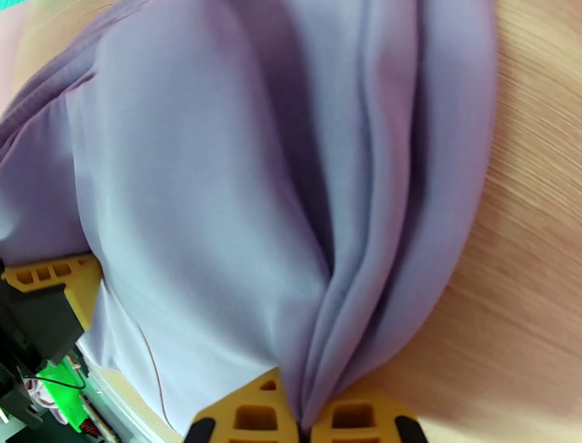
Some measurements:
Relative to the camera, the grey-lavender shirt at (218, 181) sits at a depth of 7 centimetres.
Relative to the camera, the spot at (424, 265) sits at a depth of 6 centimetres.
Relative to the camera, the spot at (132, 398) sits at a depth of 23 centimetres.
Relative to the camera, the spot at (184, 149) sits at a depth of 8 centimetres.
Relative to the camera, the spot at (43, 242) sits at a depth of 11 centimetres.
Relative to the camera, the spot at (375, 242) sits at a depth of 6 centimetres.
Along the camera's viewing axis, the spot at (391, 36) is 5 centimetres out.
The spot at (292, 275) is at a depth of 7 centimetres.
